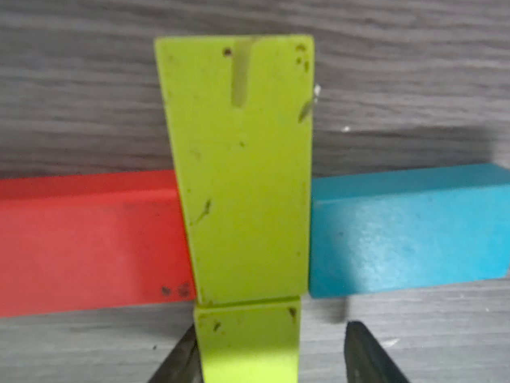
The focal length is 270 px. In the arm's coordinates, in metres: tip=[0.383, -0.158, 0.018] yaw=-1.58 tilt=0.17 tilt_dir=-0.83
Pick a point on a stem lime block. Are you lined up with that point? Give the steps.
Stem lime block: pixel (250, 369)
Spot straight below the gripper: (272, 340)
Gap right in the image: about -0.008 m
Gap up in the image: about 0.004 m
Image right, in the arm's axes = (cos(yaw), sin(yaw)) = (cos(-1.58), sin(-1.58)) = (-0.009, -1.000)
Image up, in the arm's axes = (-sin(yaw), cos(yaw)) = (1.000, -0.009)
Move = gap right * image right + gap up * image up = -0.008 * (-0.009, -1.000) + 0.004 * (1.000, -0.009) = (0.004, 0.008) m
New position = tip + move = (0.383, -0.158) + (0.004, 0.008) = (0.387, -0.150) m
Distance to move = sqrt(0.004^2 + 0.008^2) = 0.009 m
Lined up (within 0.02 m)? 0.009 < 0.02, so yes
